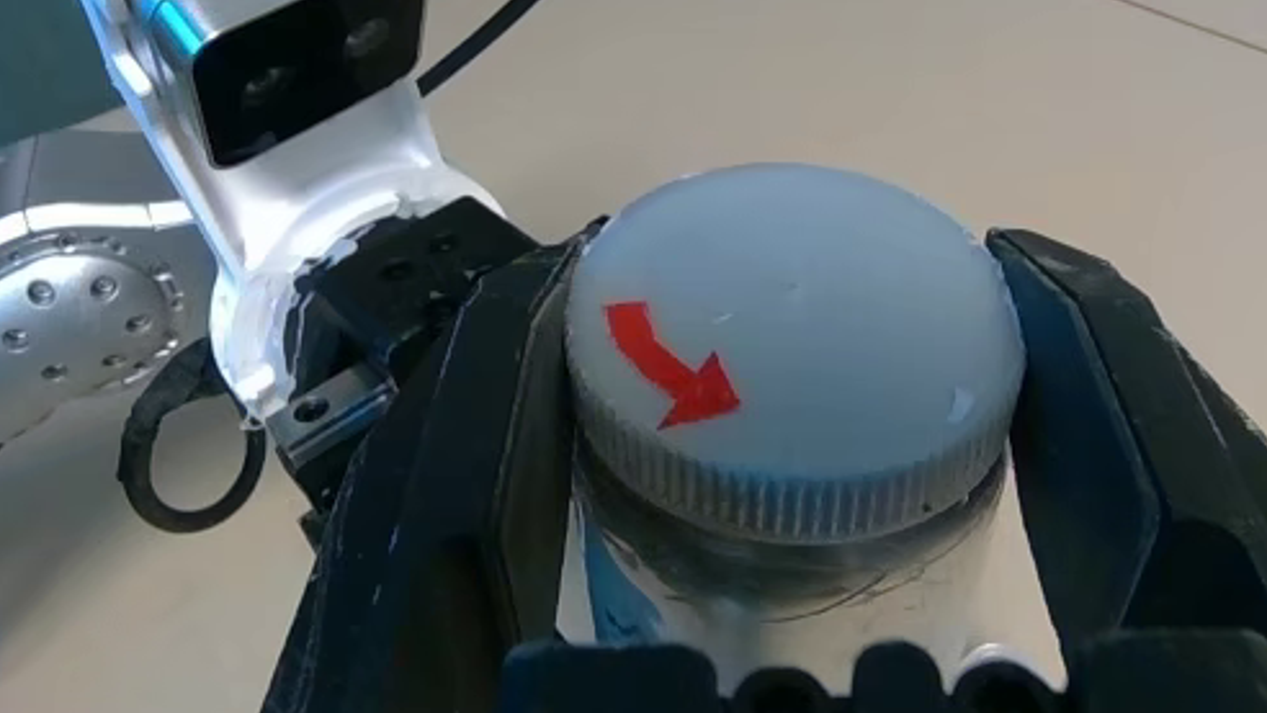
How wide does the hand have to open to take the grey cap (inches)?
1.8 inches

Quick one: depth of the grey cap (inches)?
4.1 inches

